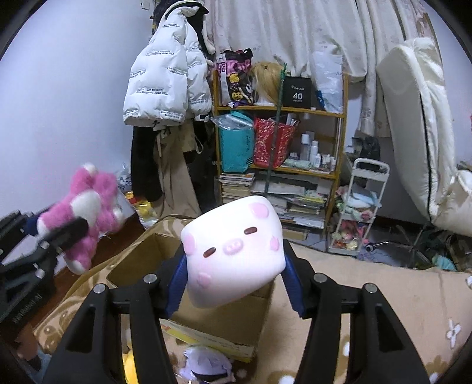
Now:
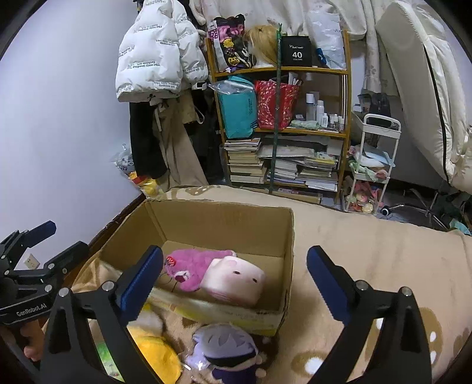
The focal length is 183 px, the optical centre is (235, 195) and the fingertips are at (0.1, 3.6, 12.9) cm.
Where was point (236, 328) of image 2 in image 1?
[218, 352]
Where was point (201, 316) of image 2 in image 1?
[190, 339]
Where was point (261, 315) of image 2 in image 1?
[238, 345]
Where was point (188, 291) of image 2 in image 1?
[182, 316]
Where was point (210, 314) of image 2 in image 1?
[198, 339]
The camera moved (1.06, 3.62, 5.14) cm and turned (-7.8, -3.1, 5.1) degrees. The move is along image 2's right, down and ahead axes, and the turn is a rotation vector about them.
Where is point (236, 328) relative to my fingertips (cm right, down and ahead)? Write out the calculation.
Same point in image 1: (218, 352)
Lens distortion: too large to triangulate
Estimated depth ≈ 16.0 cm
Right of the camera ≈ 0.1 cm
Down from the camera ≈ 14.5 cm
Offset = (right, down, depth) - fingertips = (0.1, 14.5, 16.0) - (0.1, 3.6, 12.9) = (0.0, 10.9, 3.1) cm
If I closed now, would that point be between the fingertips? no
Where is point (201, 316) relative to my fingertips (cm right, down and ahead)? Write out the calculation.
Same point in image 1: (190, 339)
Lens distortion: too large to triangulate
Estimated depth ≈ 18.2 cm
Right of the camera ≈ -4.1 cm
Down from the camera ≈ 14.6 cm
Offset = (right, down, depth) - fingertips = (-4.1, 14.6, 18.2) - (0.1, 3.6, 12.9) = (-4.2, 11.0, 5.3) cm
If I closed now, would that point be between the fingertips? no
